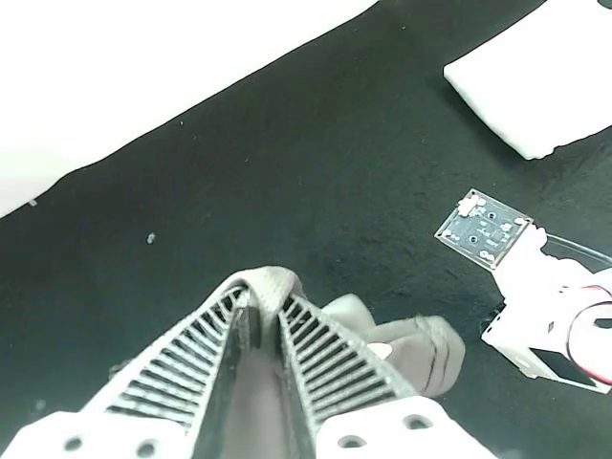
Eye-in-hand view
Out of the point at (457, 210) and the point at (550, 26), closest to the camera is the point at (457, 210).
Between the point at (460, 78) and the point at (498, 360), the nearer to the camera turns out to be the point at (498, 360).
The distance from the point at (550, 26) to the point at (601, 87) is 0.102 m.
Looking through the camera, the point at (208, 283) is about 0.437 m away.
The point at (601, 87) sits 0.410 m from the camera.
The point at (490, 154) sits 0.413 m from the camera.
